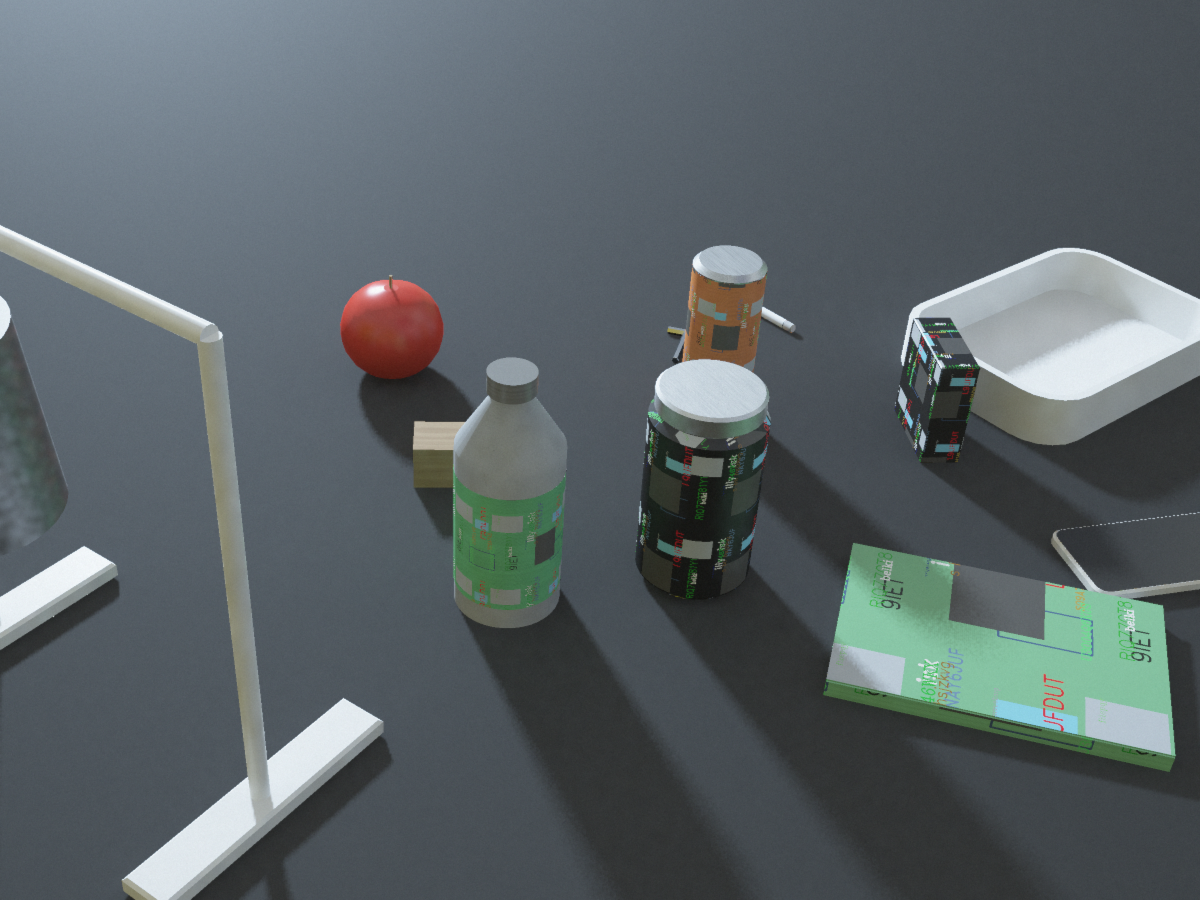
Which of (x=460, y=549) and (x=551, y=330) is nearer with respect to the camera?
(x=460, y=549)

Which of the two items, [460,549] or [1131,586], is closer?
[460,549]

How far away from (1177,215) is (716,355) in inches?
25.91

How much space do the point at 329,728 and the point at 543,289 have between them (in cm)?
54.5

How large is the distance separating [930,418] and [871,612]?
196 mm

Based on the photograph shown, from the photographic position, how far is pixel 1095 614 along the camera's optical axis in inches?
36.76

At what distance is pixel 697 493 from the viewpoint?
0.887 metres

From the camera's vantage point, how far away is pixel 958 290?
1.220 meters

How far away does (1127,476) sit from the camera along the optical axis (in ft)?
3.554

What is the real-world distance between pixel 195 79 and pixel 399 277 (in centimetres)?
50.2

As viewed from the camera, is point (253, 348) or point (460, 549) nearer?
point (460, 549)

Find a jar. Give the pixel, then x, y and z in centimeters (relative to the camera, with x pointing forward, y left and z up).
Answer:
(702,478), at (88.0, -6.1, -1.7)

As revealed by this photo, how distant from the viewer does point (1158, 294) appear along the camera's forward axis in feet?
4.107

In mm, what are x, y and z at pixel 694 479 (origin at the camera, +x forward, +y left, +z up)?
(881, -57, -18)

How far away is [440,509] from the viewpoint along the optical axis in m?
1.004

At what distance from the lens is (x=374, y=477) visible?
103.0cm

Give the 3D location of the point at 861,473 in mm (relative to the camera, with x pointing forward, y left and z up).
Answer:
(1067, -190, -17)

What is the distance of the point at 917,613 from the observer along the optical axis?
3.034ft

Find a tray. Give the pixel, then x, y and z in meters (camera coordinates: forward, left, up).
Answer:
[1070, 342], at (1.235, -0.395, 0.090)
